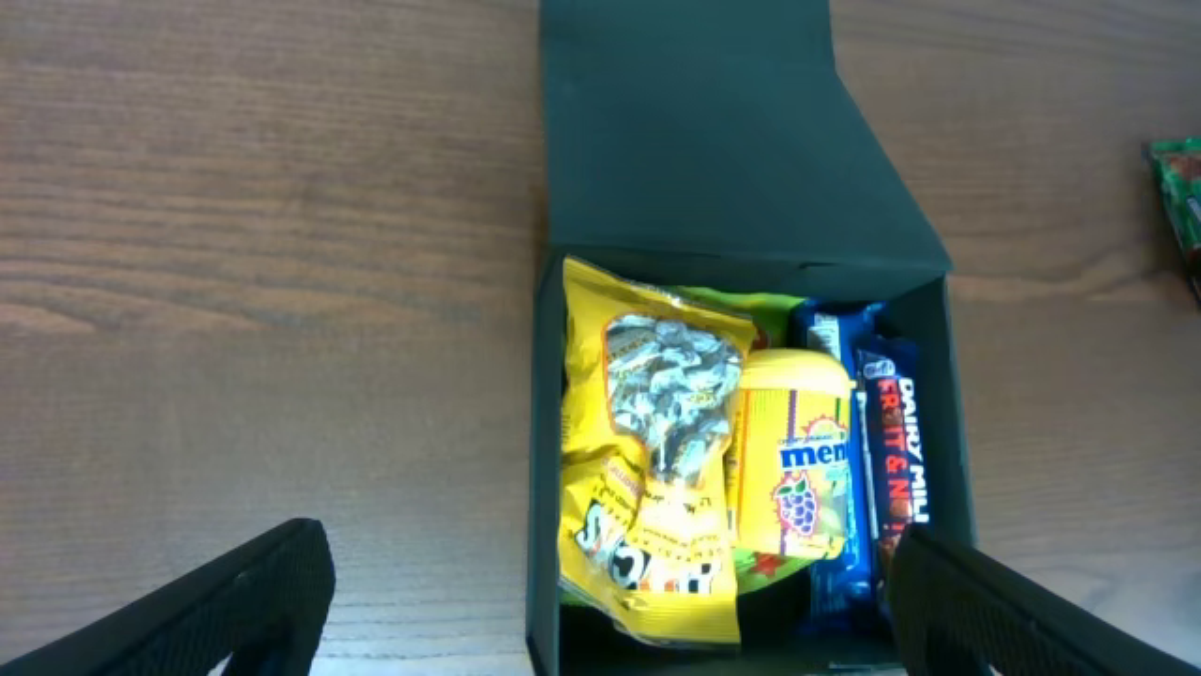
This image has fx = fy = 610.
The object referred to as the yellow snack packet at 785,459 is roughly 9 cm long.
The 3D distance between the yellow snack packet at 785,459 and the lid at 715,153 comes to 16 cm.
The width of the yellow snack packet at 785,459 is 6 cm.
